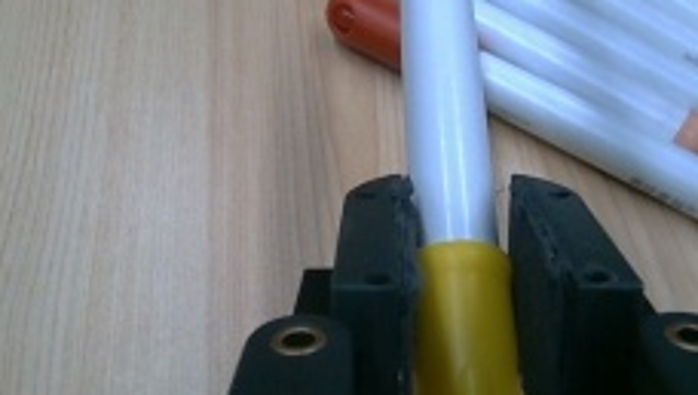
Depth check: is the spot at pixel (436, 319) in front of the spot at pixel (678, 246) from the camera's point of view? (Y/N)
Answer:
Y
Is the spot at pixel (44, 277) set back farther from the camera than the yellow-capped marker at (448, 145)? (Y/N)
Answer:
Y
Find the distance between the spot at pixel (78, 96) and the spot at pixel (436, 319). (in inches)
Answer:
5.6 in
Estimate how far the yellow-capped marker at (448, 145) lies from the spot at pixel (619, 108) in the physical scene. (in inches)
Answer:
3.7 in
From where this photo was taken, how far away is the spot at pixel (203, 225) in inches?
Answer:
6.8 in
For this image, determine the depth of the spot at pixel (577, 142). (in inches)
Answer:
6.9 in
I'm checking: the spot at pixel (619, 108) further than 3 in from the camera? (Y/N)
Answer:
Y
